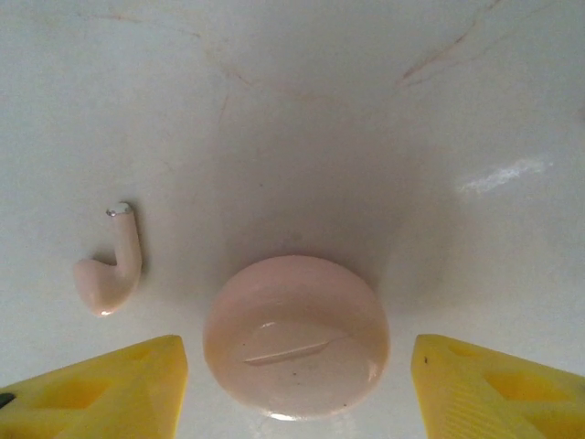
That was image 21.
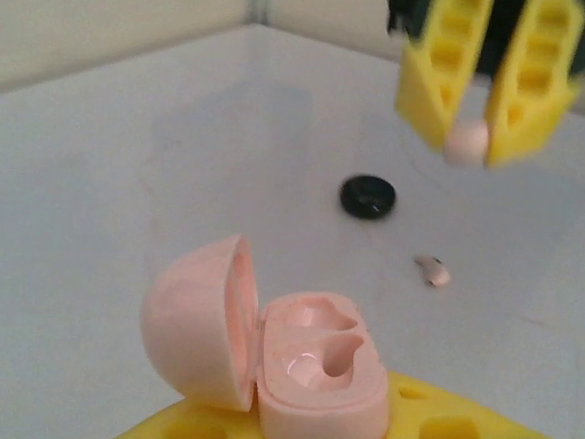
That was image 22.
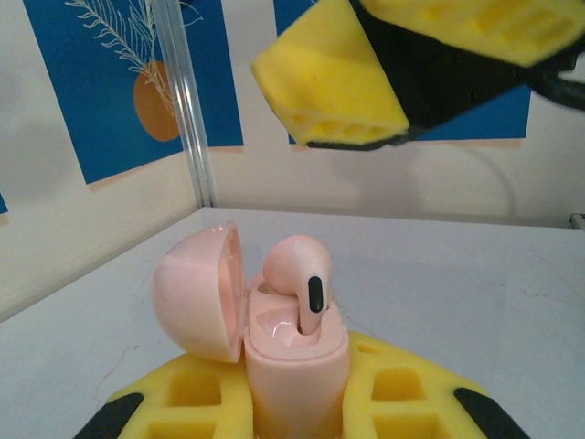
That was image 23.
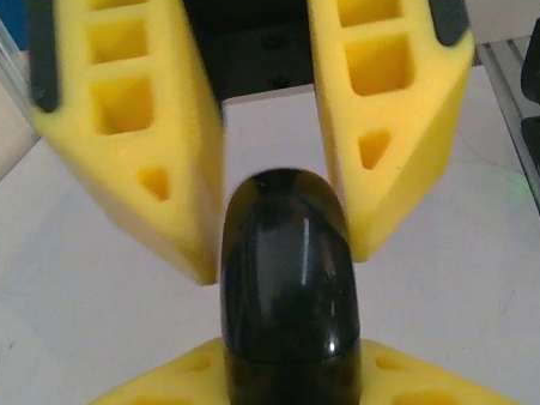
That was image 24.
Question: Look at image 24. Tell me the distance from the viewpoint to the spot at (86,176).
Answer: about 7.7 cm

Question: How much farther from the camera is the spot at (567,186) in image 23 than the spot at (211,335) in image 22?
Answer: 50.4 cm

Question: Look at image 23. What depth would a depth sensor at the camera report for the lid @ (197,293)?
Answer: about 7.0 cm

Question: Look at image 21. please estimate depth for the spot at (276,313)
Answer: about 8.7 cm

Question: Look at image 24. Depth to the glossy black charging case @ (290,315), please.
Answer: about 5.9 cm

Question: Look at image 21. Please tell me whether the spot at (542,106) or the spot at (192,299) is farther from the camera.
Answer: the spot at (192,299)

